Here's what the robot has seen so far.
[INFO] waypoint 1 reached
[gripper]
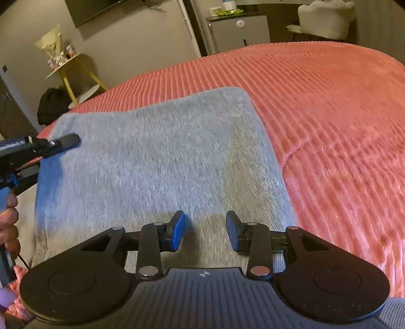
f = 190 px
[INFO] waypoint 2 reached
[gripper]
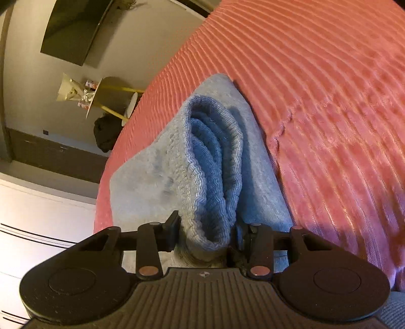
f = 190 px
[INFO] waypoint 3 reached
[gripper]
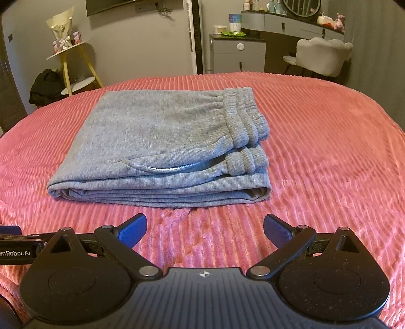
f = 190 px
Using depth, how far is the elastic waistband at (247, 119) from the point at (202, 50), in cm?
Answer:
approximately 141.4 cm
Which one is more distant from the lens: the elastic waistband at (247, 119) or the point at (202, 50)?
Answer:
the point at (202, 50)
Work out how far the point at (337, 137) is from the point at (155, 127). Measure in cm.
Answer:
approximately 35.7 cm
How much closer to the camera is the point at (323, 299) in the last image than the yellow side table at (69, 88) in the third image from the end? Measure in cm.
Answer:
112.4 cm
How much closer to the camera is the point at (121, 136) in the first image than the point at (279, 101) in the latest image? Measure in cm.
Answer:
22.0 cm
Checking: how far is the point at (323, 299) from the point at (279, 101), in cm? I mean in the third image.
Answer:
approximately 46.1 cm
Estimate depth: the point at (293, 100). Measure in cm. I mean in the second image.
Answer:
approximately 16.5 cm
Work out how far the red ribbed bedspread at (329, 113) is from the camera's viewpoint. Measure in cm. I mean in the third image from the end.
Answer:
approximately 22.1 cm
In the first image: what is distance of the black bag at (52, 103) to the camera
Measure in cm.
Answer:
approximately 124.6 cm
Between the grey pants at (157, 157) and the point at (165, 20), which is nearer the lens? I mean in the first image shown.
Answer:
the grey pants at (157, 157)
